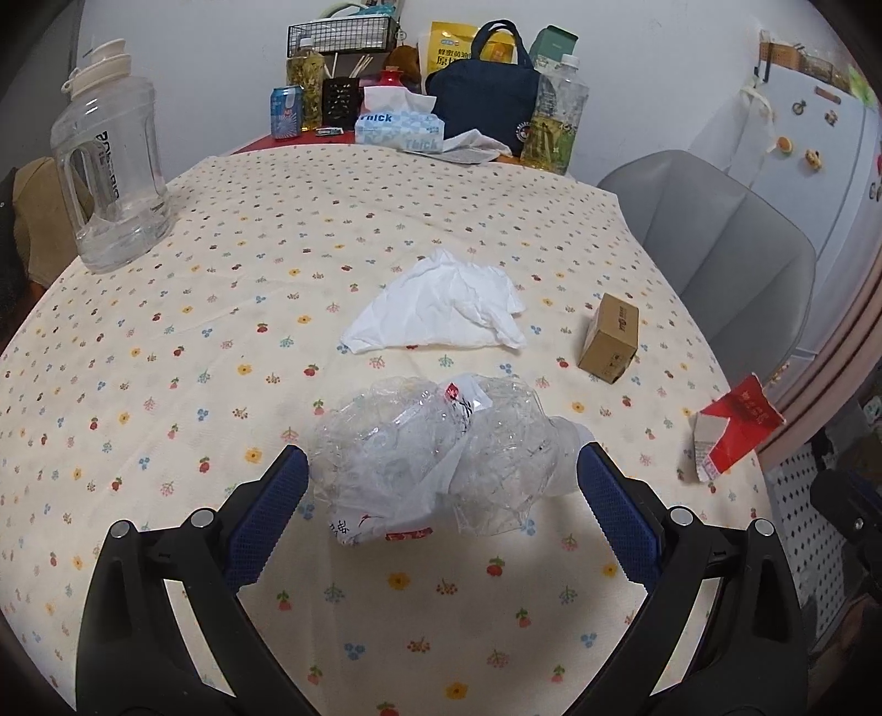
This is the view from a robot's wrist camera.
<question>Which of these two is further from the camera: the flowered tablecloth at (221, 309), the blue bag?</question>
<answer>the blue bag</answer>
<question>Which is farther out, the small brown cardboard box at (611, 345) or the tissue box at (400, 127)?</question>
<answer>the tissue box</answer>
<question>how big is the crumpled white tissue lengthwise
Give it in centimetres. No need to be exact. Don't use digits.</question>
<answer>nine centimetres</answer>
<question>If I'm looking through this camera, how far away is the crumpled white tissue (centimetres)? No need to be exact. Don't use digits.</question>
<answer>nineteen centimetres</answer>
